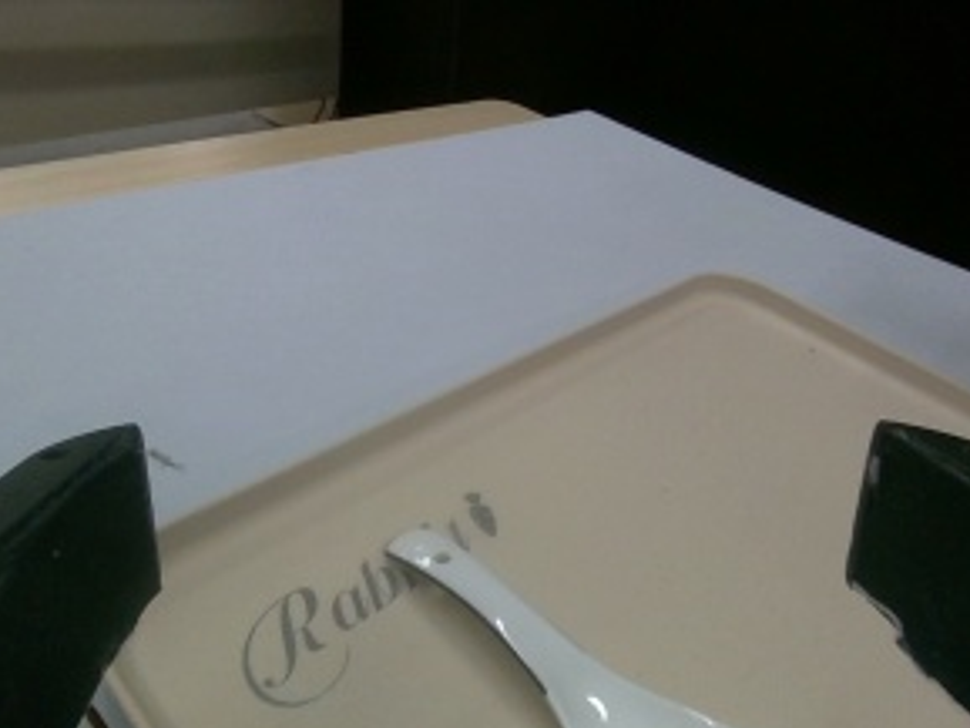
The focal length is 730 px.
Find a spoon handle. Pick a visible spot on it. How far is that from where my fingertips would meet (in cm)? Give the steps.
Where the fingertips would meet: pixel (492, 451), depth ≈ 11.4 cm
Spoon handle: pixel (552, 655), depth ≈ 21.2 cm
Forward = object depth - fingertip depth = 21.2 - 11.4 = 9.8 cm
Right of the fingertips ≈ 2.6 cm
Down from the fingertips ≈ 6.6 cm
Total distance = √(forward² + right² + down²) = √(9.8² + 2.6² + 6.6²) = 12.1 cm
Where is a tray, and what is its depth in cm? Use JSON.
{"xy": [639, 464], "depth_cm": 28.6}
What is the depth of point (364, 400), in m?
0.291
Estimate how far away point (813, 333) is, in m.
0.390
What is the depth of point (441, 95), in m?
1.431
